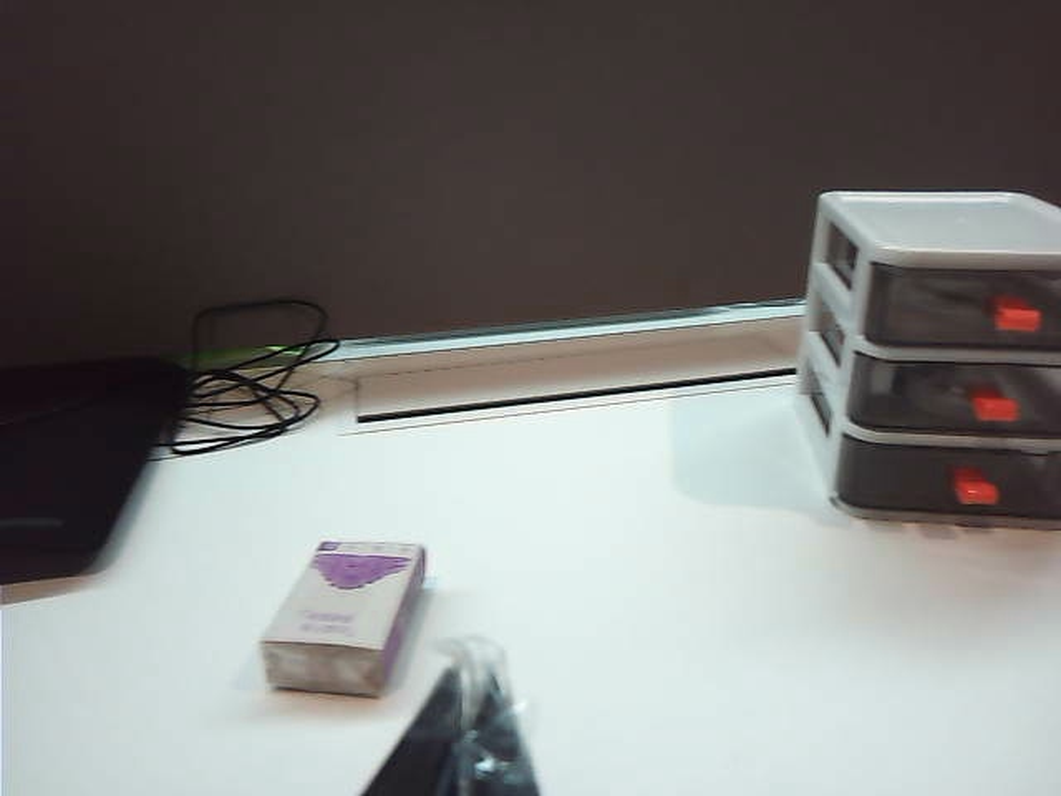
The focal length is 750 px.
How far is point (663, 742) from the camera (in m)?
0.30
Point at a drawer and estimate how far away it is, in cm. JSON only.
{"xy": [992, 398], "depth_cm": 39.9}
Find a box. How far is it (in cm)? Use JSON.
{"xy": [334, 637], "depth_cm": 32.3}
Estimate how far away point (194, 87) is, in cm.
58.1
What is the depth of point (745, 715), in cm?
31.5
